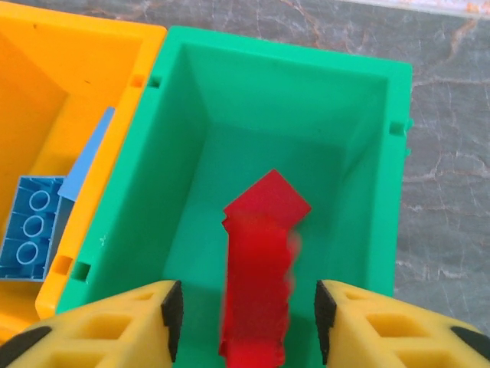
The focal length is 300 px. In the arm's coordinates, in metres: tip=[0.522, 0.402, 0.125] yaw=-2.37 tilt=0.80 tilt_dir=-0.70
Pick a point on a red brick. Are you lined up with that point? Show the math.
Red brick: at (259, 276)
Going straight down, the gripper lands at: (260, 291)
Offset right in the image ~ -0.001 m
Offset up in the image ~ 0.008 m
Image right, in the arm's axes = (cos(yaw), sin(yaw)) = (cos(-2.37), sin(-2.37)) = (-0.717, -0.697)
Image up, in the arm's axes = (-sin(yaw), cos(yaw)) = (0.697, -0.717)
Move = offset right * image right + offset up * image up = -0.001 * (-0.717, -0.697) + 0.008 * (0.697, -0.717) = (0.006, -0.005) m
New position = tip + move = (0.522, 0.402) + (0.006, -0.005) = (0.528, 0.397) m
Distance to move = sqrt(0.006**2 + (-0.005)**2) = 0.008 m
Lined up (within 0.02 m)? 0.008 < 0.02, so yes
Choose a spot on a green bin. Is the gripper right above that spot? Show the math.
Green bin: at (283, 57)
Going straight down, the gripper lands at: (260, 291)
Offset right in the image ~ 0.015 m
Offset up in the image ~ 0.106 m
Image right, in the arm's axes = (cos(yaw), sin(yaw)) = (cos(-2.37), sin(-2.37)) = (-0.717, -0.697)
Image up, in the arm's axes = (-sin(yaw), cos(yaw)) = (0.697, -0.717)
Move = offset right * image right + offset up * image up = 0.015 * (-0.717, -0.697) + 0.106 * (0.697, -0.717) = (0.063, -0.086) m
New position = tip + move = (0.522, 0.402) + (0.063, -0.086) = (0.585, 0.316) m
Distance to move = sqrt(0.063**2 + (-0.086)**2) = 0.107 m
Lined up (within 0.02 m)? 0.107 >= 0.02, so no
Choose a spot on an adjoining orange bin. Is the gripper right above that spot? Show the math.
Adjoining orange bin: at (99, 84)
Going straight down, the gripper lands at: (260, 291)
Offset right in the image ~ -0.111 m
Offset up in the image ~ 0.136 m
Image right, in the arm's axes = (cos(yaw), sin(yaw)) = (cos(-2.37), sin(-2.37)) = (-0.717, -0.697)
Image up, in the arm's axes = (-sin(yaw), cos(yaw)) = (0.697, -0.717)
Move = offset right * image right + offset up * image up = -0.111 * (-0.717, -0.697) + 0.136 * (0.697, -0.717) = (0.174, -0.020) m
New position = tip + move = (0.522, 0.402) + (0.174, -0.020) = (0.696, 0.382) m
Distance to move = sqrt(0.174**2 + (-0.020)**2) = 0.175 m
Lined up (within 0.02 m)? 0.175 >= 0.02, so no
